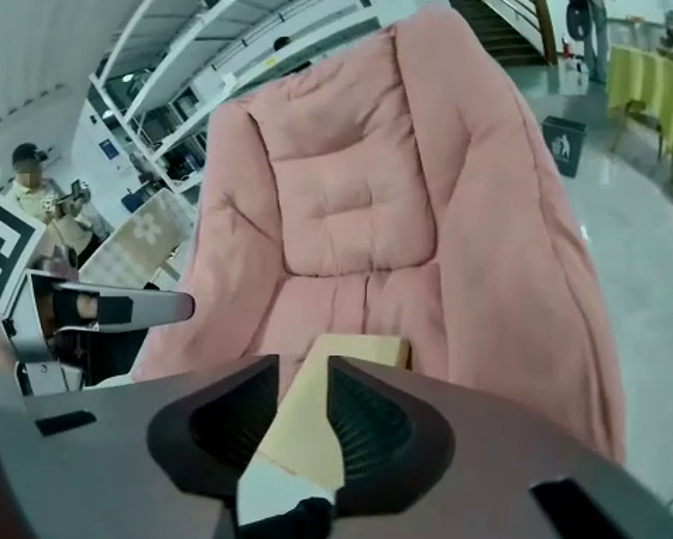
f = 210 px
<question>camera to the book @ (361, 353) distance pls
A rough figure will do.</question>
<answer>approximately 34 centimeters</answer>
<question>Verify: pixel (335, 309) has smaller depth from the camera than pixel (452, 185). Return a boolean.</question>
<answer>false</answer>
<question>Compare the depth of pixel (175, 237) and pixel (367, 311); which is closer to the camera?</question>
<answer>pixel (367, 311)</answer>
